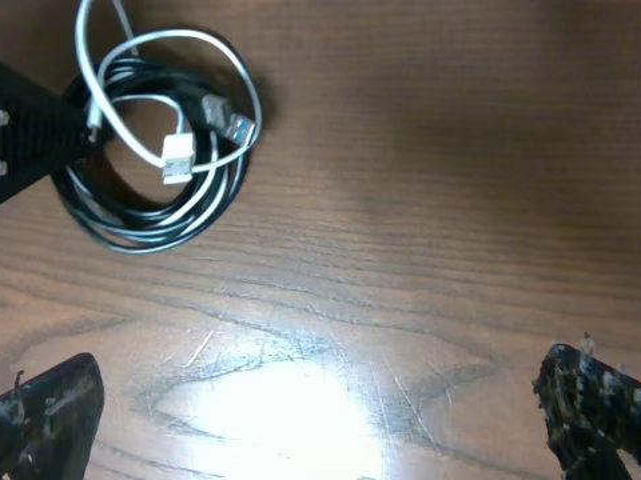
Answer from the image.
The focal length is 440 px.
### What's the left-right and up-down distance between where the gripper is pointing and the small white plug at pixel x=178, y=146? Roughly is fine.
Left by 3 inches and up by 1 inch

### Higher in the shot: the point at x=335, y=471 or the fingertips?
The fingertips

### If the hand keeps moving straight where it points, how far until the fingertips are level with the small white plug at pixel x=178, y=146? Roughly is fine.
Roughly 6 inches

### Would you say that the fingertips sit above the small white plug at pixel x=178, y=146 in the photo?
No

